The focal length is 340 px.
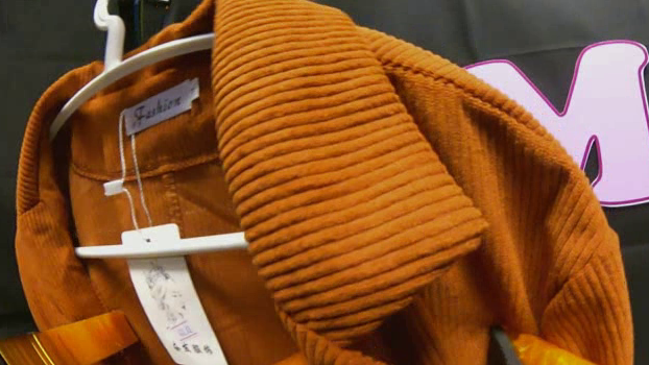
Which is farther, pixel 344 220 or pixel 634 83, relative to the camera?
pixel 634 83

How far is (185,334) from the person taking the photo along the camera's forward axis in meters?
0.143

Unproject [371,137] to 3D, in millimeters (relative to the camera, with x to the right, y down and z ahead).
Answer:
(11, -13, 80)

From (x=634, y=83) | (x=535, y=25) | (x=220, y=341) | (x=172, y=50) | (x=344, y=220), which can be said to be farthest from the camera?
(x=535, y=25)

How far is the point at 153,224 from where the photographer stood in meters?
0.145

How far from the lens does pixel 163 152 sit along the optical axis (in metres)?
0.138

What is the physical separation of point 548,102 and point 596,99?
0.077 meters

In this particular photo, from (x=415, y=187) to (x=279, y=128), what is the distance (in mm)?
36

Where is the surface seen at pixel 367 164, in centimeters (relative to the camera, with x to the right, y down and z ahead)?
(1.0, -0.5, 7.8)

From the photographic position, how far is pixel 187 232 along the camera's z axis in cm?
13.9

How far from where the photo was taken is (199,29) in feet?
0.373

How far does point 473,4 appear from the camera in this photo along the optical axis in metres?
0.454

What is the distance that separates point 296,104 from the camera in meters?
0.078

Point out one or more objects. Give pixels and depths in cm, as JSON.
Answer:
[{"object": "jacket", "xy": [383, 236], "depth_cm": 7.2}]

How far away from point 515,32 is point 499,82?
10.9cm

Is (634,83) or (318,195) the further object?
(634,83)

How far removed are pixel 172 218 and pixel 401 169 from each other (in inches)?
4.39

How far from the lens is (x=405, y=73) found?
0.285 feet
